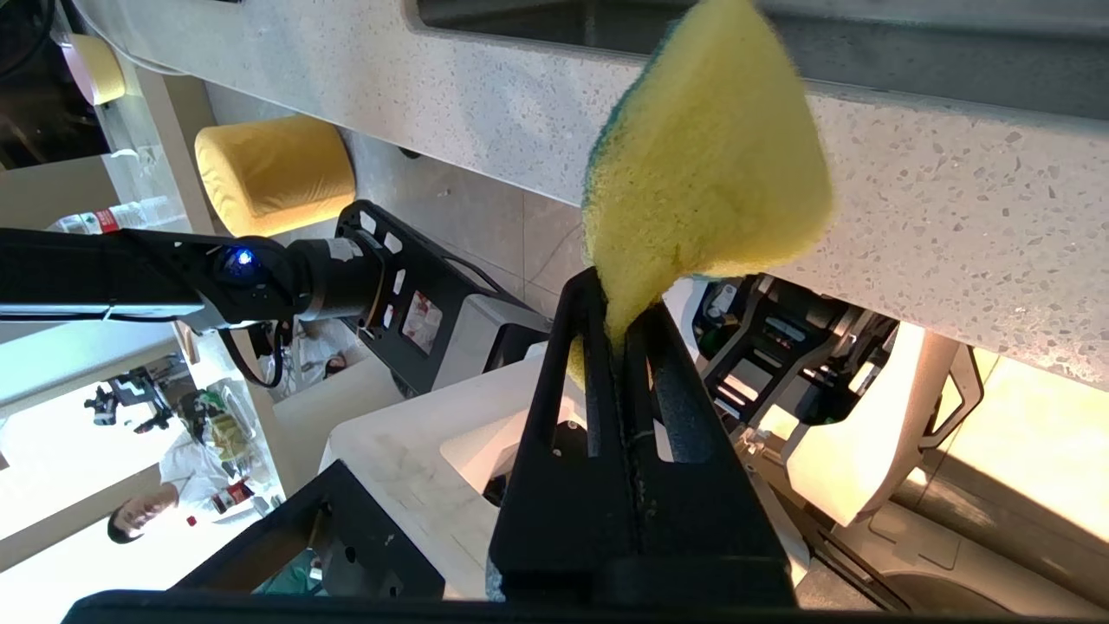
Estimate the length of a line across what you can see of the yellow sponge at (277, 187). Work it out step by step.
Real span ≈ 40.8 cm
Opposite edges: (268, 121), (284, 230)
Apparent span = √((284 − 268)² + (230 − 121)²) = 110 px
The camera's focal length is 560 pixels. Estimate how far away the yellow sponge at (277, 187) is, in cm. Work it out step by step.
Depth = focal length × real span ÷ apparent span = 560 × 40.8 ÷ 110 = 207.7 cm
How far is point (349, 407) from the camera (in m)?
1.937
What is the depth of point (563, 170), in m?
0.387
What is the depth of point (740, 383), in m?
0.989
